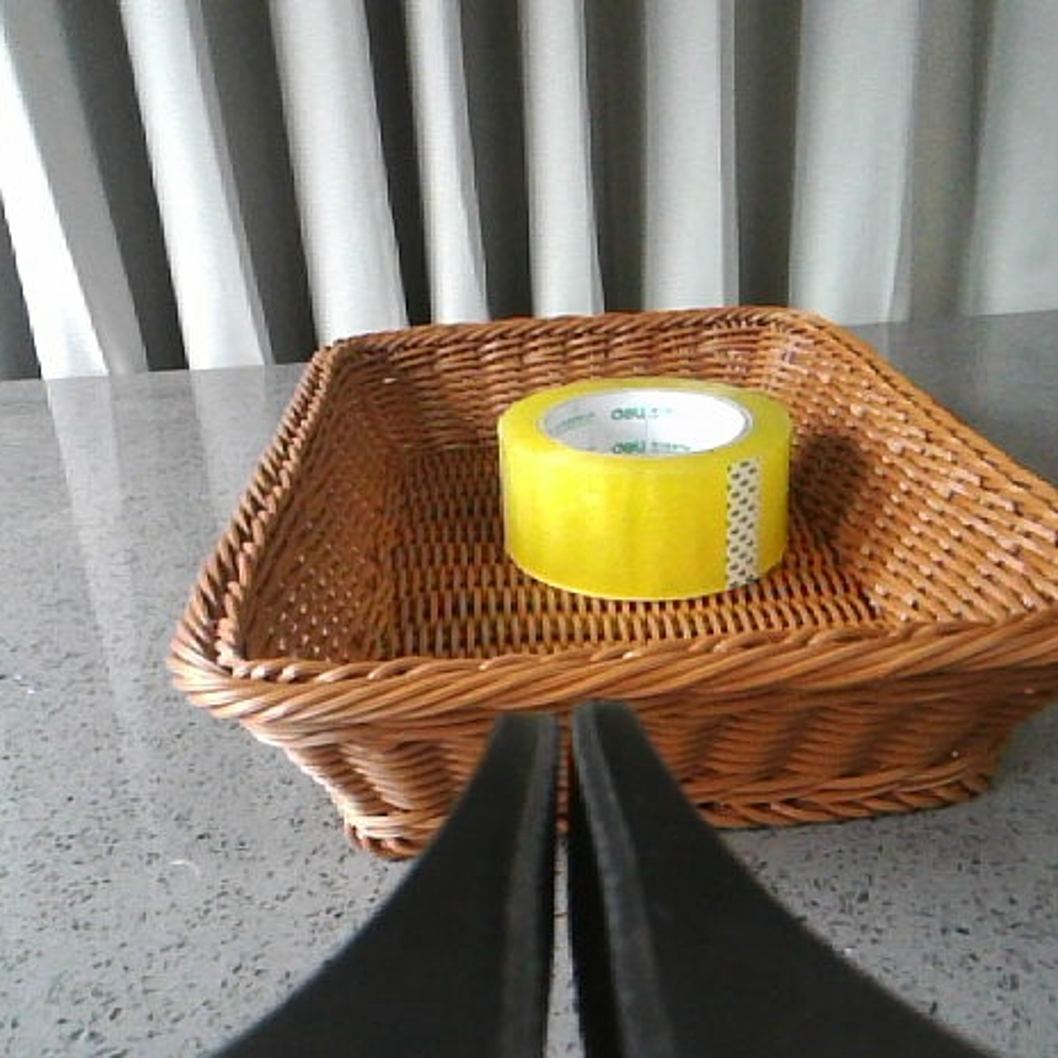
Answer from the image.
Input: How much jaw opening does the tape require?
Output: 10.4 centimeters
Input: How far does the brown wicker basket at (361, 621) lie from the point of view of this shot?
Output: 37.4 centimeters
